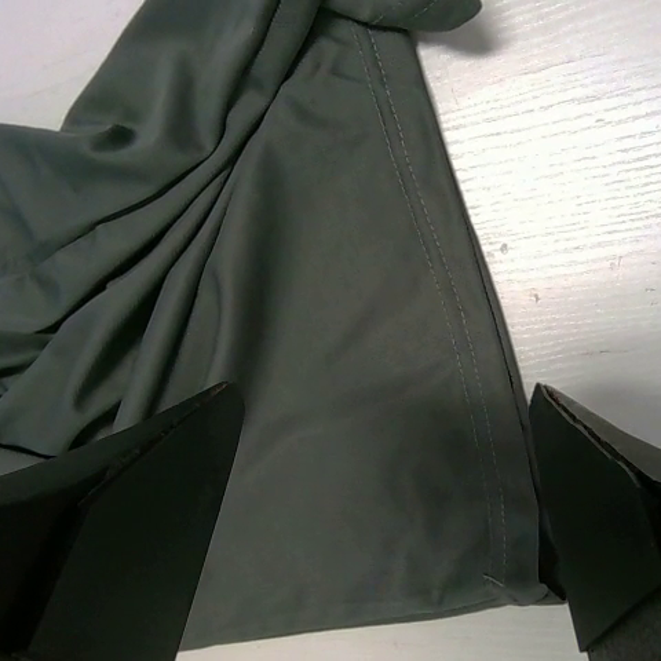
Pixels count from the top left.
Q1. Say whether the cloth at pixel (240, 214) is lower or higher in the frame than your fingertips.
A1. higher

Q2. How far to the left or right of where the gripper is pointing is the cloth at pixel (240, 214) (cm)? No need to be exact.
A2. left: 7

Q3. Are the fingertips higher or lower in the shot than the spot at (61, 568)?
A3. higher

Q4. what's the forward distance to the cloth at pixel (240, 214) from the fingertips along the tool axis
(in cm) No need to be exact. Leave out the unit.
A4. 11

